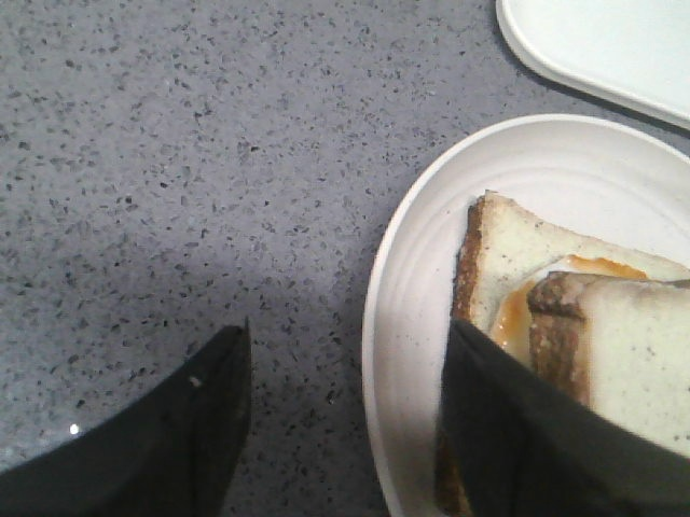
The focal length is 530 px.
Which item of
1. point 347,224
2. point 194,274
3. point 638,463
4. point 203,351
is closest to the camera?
point 638,463

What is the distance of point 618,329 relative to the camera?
141mm

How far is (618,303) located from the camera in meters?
0.141

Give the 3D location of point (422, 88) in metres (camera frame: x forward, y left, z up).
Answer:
(0.222, -0.032, 0.061)

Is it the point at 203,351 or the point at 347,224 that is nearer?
the point at 203,351

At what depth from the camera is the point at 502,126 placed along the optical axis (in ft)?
0.627

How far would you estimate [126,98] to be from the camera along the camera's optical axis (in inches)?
7.08

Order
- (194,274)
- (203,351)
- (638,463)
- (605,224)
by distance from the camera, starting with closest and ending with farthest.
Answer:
1. (638,463)
2. (203,351)
3. (194,274)
4. (605,224)

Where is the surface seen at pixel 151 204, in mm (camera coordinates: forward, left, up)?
(170, 62, 10)

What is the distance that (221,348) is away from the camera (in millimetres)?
100

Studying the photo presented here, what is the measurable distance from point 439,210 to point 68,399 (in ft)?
0.429

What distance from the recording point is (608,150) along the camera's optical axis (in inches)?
8.50

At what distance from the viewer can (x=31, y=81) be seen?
17.2 centimetres

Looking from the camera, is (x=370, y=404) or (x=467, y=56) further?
(x=467, y=56)

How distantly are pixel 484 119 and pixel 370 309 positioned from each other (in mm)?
116

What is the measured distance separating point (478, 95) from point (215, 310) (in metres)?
0.145

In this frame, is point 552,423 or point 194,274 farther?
point 194,274

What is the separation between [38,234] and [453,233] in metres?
0.136

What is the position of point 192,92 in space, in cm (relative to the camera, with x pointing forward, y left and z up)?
(18.8, 5.4, 5.0)

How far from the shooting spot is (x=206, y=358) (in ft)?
0.317

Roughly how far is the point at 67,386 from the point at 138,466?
0.315 feet

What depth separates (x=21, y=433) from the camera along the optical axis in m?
0.139
